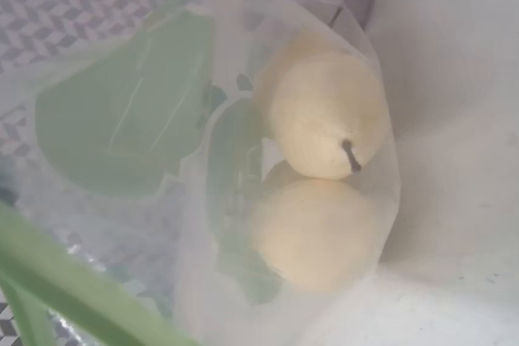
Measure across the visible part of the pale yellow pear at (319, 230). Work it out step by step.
Actual size ≈ 6.2 cm
Opposite edges: (288, 281), (347, 185)
Size in the image = √((347 - 288)² + (281 - 185)²) = 113 px
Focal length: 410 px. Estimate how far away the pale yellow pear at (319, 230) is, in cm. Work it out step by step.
Distance = focal length × actual size / size in the image = 410 × 6.2 / 113 = 22.5 cm
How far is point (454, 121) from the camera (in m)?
0.25
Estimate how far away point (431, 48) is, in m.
0.27
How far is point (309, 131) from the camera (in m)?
0.22
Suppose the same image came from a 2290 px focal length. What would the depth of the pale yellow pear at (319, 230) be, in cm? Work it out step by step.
Distance = focal length × actual size / size in the image = 2290 × 6.2 / 113 = 125.6 cm
